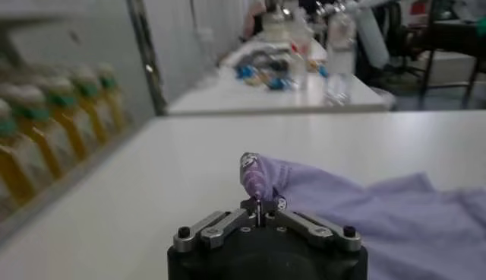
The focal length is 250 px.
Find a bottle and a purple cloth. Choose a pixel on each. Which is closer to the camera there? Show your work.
Bottle: at (44, 130), depth ≈ 49.5 cm
Purple cloth: at (421, 224), depth ≈ 24.8 cm
Depths: 24.8 < 49.5
Closer: purple cloth
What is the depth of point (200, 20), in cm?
289.5
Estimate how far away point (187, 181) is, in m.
0.39
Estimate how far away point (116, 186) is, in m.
0.40
